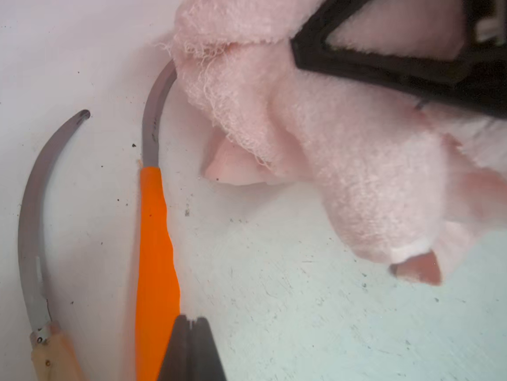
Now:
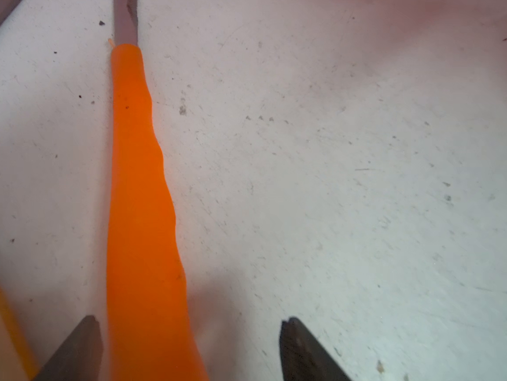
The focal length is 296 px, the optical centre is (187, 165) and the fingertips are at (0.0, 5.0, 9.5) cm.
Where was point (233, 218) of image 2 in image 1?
[218, 293]
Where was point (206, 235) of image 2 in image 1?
[199, 304]
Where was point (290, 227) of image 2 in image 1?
[256, 301]
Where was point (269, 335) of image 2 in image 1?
[238, 376]
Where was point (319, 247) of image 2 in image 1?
[275, 317]
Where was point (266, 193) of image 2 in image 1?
[241, 276]
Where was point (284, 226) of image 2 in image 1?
[252, 300]
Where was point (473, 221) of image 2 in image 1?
[380, 302]
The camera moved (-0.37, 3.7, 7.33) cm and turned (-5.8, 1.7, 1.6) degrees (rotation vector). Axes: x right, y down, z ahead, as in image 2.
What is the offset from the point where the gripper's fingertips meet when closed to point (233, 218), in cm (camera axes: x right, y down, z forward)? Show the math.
Match in image 1: (218, 293)
Lens distortion: small, but non-square pixels can throw off triangulation
Estimated depth ≈ 13.1 cm
Right of the camera ≈ 2.1 cm
Down from the camera ≈ 2.2 cm
Offset = (right, down, depth) - fingertips = (2.1, 2.2, 13.1) - (0.0, 5.0, 9.5) = (2.1, -2.8, 3.6) cm
Between the fingers? no
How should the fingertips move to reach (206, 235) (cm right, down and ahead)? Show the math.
Match in image 1: (199, 304)
Lens distortion: small, but non-square pixels can throw off triangulation
Estimated depth ≈ 12.9 cm
Right of the camera ≈ 0.8 cm
Down from the camera ≈ 2.8 cm
Offset = (right, down, depth) - fingertips = (0.8, 2.8, 12.9) - (0.0, 5.0, 9.5) = (0.8, -2.2, 3.4) cm
Between the fingers? no
